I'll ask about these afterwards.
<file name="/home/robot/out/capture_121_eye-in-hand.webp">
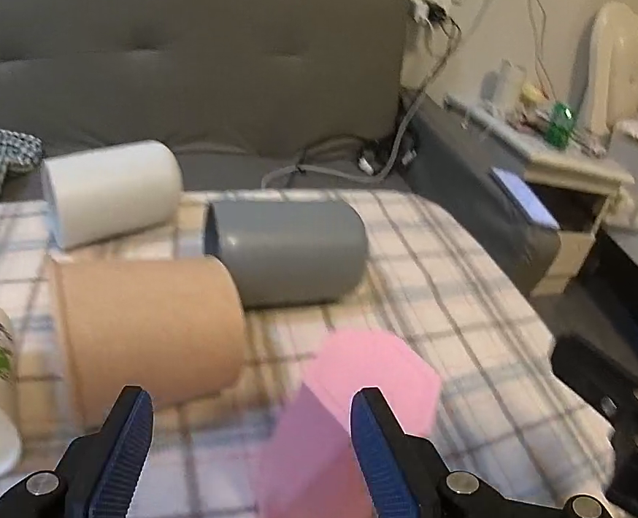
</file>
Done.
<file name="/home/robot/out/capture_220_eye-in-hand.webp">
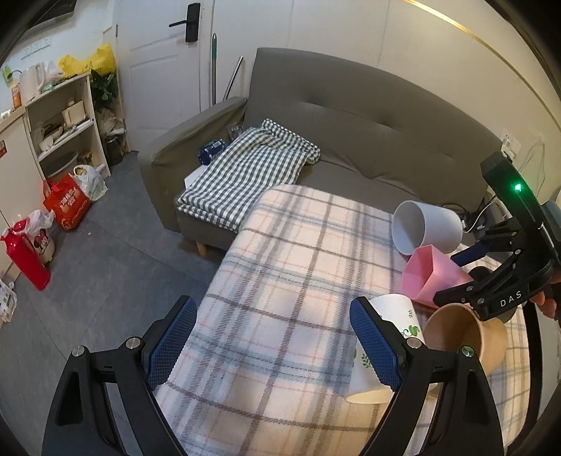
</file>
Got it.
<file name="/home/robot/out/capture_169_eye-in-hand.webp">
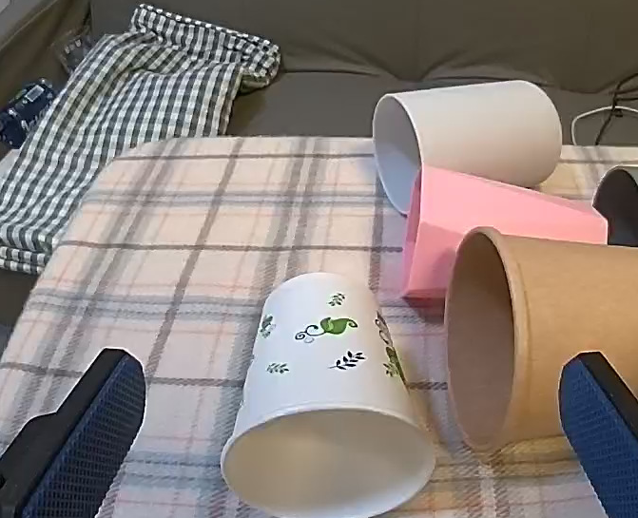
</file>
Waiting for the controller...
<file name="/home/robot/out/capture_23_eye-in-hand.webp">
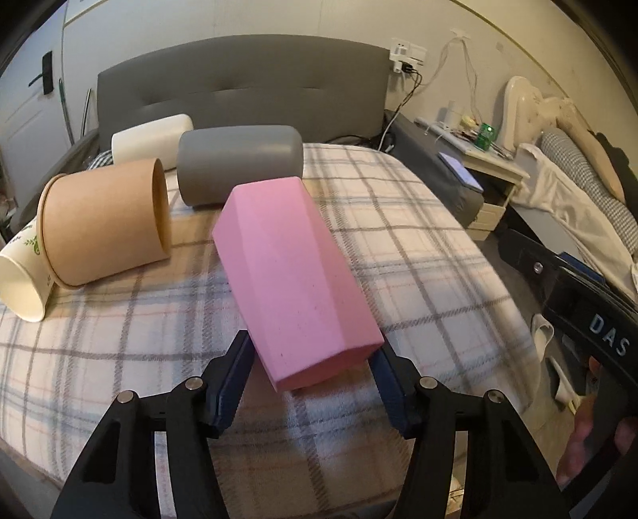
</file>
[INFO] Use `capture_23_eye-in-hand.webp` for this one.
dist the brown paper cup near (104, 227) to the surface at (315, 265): 12.2 cm
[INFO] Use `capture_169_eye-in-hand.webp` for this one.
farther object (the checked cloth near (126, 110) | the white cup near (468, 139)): The checked cloth
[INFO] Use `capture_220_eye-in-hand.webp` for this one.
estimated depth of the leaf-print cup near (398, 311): 13.8 cm
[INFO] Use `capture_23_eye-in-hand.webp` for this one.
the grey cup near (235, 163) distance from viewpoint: 16.8 cm
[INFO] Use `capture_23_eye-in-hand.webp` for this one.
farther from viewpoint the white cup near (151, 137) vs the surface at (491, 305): The white cup near (151, 137)
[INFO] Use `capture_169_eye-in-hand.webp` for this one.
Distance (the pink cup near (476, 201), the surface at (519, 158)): 8.7 cm
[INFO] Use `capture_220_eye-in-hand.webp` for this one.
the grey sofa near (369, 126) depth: 68.2 cm
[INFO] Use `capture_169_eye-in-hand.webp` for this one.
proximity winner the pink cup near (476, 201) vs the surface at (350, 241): The pink cup near (476, 201)
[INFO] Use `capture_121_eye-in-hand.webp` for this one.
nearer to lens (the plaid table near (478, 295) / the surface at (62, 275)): The surface at (62, 275)
